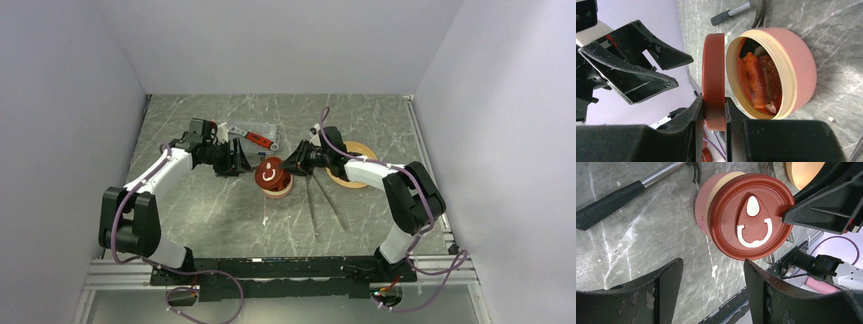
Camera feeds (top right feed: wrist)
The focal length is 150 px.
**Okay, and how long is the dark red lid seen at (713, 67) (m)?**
0.094 m

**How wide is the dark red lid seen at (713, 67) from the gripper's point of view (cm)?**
1.9 cm

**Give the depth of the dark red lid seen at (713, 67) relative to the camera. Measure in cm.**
12.5 cm

